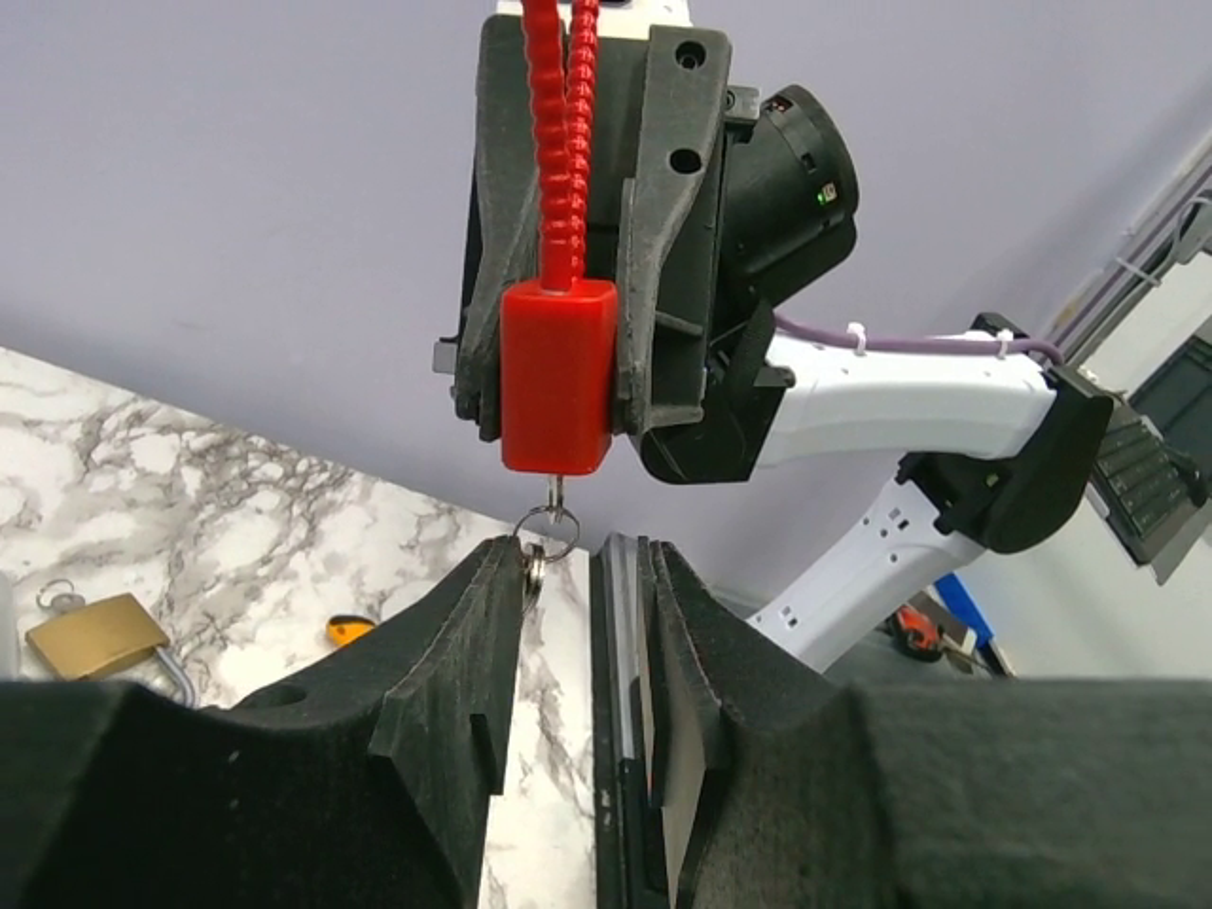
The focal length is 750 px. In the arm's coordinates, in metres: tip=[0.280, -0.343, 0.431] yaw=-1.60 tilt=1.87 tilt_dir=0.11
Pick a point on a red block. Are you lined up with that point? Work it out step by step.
Red block: at (557, 336)
Where the gripper would land, going straight down: (578, 557)
Error right in the image: about -0.022 m
Error up in the image: about -0.004 m
Image right, in the arm's axes = (cos(yaw), sin(yaw)) = (cos(-1.60), sin(-1.60)) = (-0.029, -1.000)
Image up, in the arm's axes = (-sin(yaw), cos(yaw)) = (1.000, -0.029)
Move = error right * image right + error up * image up = -0.022 * (-0.029, -1.000) + (-0.004) * (1.000, -0.029) = (-0.003, 0.022) m
Target = tip + move = (0.280, -0.343) + (-0.003, 0.022) = (0.277, -0.321) m
Distance to move = sqrt((-0.003)^2 + 0.022^2) = 0.022 m
Lined up (within 0.02 m)? 0.022 >= 0.02, so no
